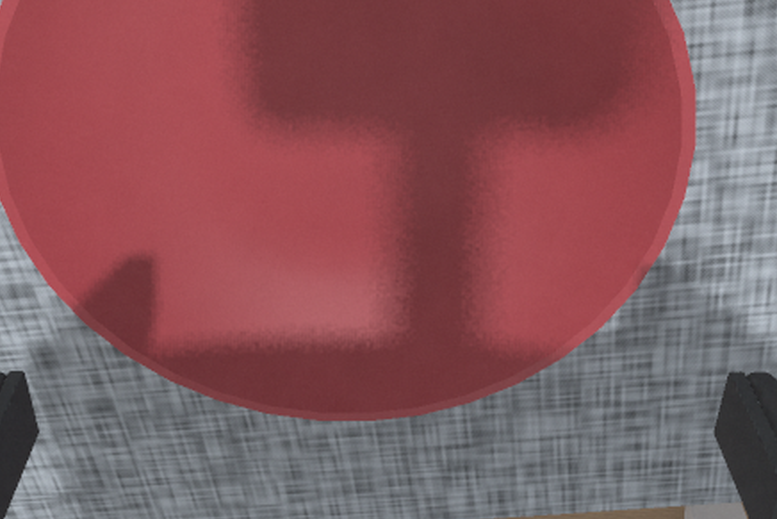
Q1. Please estimate how far the bowl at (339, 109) lies ahead of the gripper tips along its pointing axis. (Unit: cm)
A1. 10.7 cm.

Q2. fingertips to point (508, 164) under 20 cm? True or false?
A2. True.

Q3. Determine if point (476, 318) is positioned left of the end effector. True or false?
A3. False.

Q4. Compute the lateral displacement of the bowl from the center of the fingertips. (Unit: cm)
A4. Left by 0.8 cm.

Q5. Please report the distance between the fingertips and point (9, 284). (Unit: cm)
A5. 16.6 cm.

Q6. How far forward along the gripper's axis does point (476, 318) sit relative to the gripper's fingertips (cm)?
A6. 9.6 cm.

